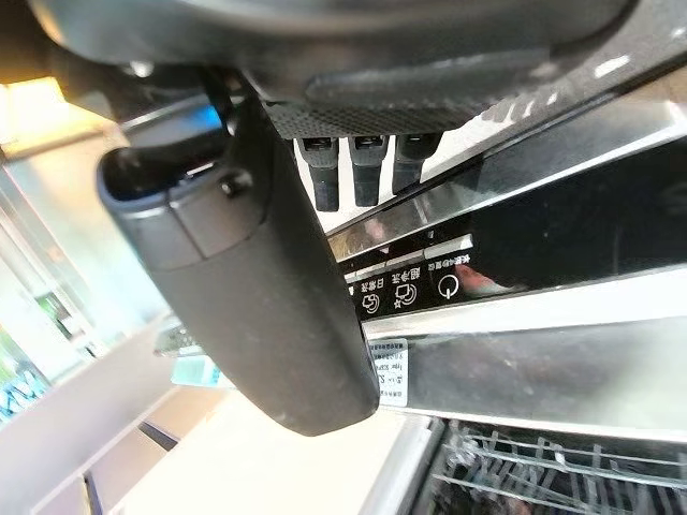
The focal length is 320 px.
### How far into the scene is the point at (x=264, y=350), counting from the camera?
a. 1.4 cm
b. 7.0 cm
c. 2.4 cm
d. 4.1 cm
b. 7.0 cm

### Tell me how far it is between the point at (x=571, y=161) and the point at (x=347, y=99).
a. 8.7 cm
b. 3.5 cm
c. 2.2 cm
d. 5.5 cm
a. 8.7 cm

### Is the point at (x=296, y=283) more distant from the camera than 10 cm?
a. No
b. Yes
a. No

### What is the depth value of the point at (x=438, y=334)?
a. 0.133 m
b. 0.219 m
a. 0.133 m

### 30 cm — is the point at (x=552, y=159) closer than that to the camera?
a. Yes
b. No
a. Yes

